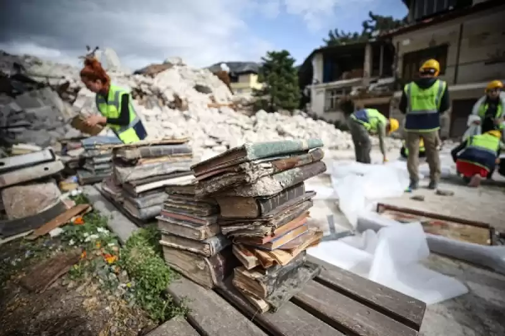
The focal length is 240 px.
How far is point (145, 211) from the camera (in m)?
2.26
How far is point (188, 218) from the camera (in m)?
1.54
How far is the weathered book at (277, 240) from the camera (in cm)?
136.1
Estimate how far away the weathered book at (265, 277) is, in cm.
128.6
